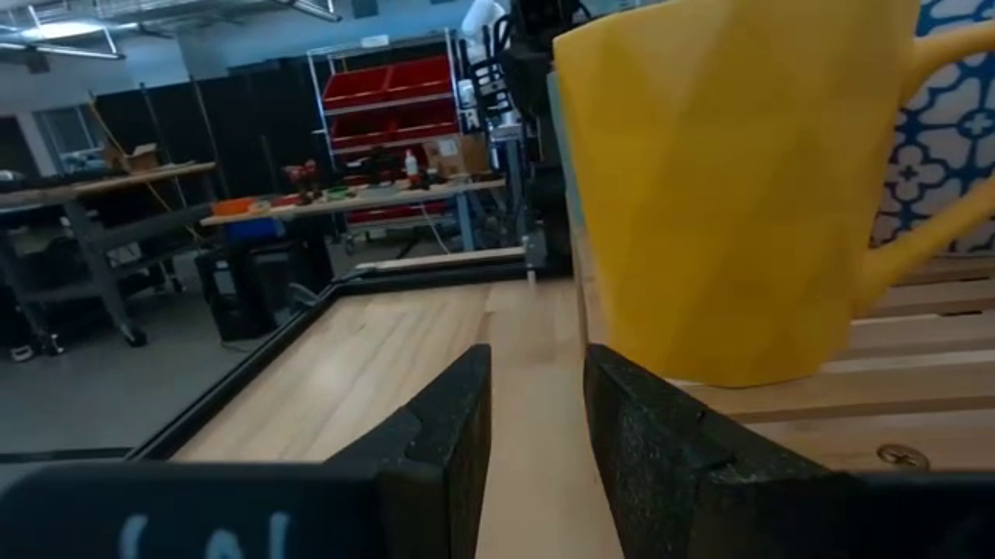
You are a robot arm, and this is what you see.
Projected onto the approach axis, the distance from the fingertips to the blue-patterned mug near (941, 162) comes to four inches.
The horizontal offset in the image from the tool tip to the blue-patterned mug near (941, 162) is six inches right.
The yellow-orange ceramic mug near (734, 95) is located three inches from the end effector's fingertips.
